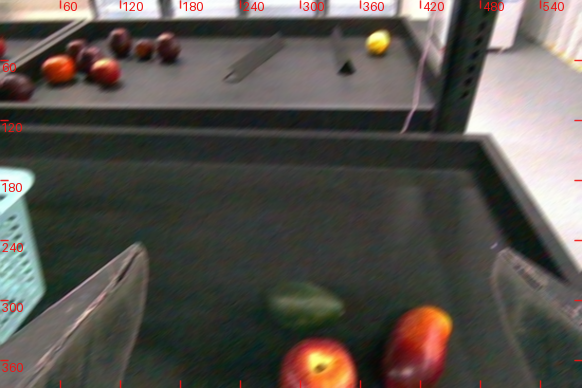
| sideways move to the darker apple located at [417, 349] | 13.7 centimeters right |
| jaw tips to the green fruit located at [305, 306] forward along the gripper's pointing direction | 28.8 centimeters |
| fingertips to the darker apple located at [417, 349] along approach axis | 22.4 centimeters |
